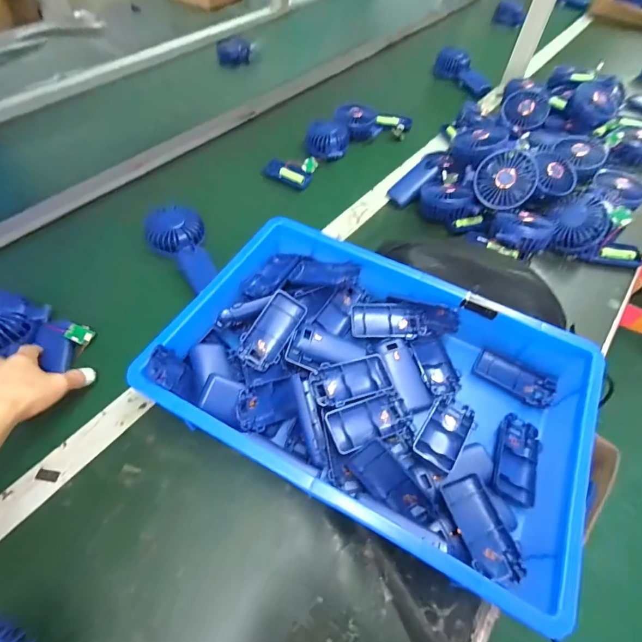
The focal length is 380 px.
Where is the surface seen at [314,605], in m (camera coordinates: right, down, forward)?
(-0.006, 0.261, 0.348)

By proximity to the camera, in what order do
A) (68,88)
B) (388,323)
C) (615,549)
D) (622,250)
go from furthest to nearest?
(615,549), (68,88), (622,250), (388,323)

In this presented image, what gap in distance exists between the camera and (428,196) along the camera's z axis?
0.638m

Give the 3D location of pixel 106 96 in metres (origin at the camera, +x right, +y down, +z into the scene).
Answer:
(-0.527, -0.551, 0.932)

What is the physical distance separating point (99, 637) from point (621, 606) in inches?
57.31

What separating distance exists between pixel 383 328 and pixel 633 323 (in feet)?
4.054

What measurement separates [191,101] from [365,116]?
574 mm

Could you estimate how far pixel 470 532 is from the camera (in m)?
0.358

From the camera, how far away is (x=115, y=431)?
427mm

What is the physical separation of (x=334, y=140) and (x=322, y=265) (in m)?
0.360

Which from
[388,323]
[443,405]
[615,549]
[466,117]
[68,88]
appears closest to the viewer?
[443,405]

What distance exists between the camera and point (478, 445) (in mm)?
430

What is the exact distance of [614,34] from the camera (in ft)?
3.804

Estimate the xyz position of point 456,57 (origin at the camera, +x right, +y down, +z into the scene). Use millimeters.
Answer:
(349, -678, 976)

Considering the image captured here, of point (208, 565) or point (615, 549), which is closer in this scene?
point (208, 565)

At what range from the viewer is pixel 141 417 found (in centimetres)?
43.8

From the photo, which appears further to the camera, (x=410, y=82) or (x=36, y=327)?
(x=410, y=82)

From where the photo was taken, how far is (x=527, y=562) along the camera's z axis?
0.343 m

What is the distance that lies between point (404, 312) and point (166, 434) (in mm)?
324

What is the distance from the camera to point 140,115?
1005mm

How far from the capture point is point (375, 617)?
0.342m

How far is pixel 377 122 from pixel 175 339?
657 mm
